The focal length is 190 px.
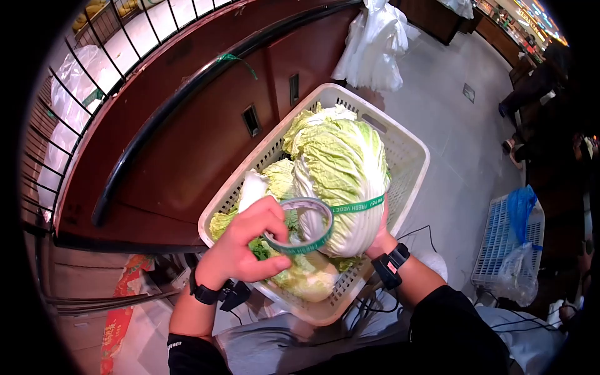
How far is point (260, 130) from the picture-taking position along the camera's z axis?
46.1 cm

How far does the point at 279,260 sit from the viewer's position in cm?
19.3

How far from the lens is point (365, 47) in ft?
1.557

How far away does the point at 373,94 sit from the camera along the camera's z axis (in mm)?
1028

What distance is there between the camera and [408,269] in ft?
1.062

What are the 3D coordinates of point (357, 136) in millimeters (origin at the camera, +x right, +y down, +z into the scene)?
(58, -71, 250)

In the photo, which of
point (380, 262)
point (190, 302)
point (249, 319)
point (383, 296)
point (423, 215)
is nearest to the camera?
point (190, 302)

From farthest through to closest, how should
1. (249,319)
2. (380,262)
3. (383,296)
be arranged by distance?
(249,319) → (383,296) → (380,262)

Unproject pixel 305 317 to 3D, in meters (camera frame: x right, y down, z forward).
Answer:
(-0.021, 0.299, 0.379)

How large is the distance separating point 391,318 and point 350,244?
29.6 cm

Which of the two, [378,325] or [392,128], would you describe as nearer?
[378,325]

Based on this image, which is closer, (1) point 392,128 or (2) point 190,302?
(2) point 190,302

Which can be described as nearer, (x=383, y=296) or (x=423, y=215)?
(x=383, y=296)

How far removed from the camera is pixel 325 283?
1.570ft

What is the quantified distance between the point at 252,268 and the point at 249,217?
60 millimetres

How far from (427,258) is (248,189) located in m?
0.488

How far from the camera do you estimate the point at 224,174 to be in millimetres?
454

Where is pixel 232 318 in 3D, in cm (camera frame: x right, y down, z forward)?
(-36.0, 57.0, 64.8)

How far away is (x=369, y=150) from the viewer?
249mm

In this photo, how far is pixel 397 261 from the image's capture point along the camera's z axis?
327mm

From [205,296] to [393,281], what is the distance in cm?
31.6

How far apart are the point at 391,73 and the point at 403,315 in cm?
75.0

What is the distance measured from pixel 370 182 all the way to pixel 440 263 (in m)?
0.325
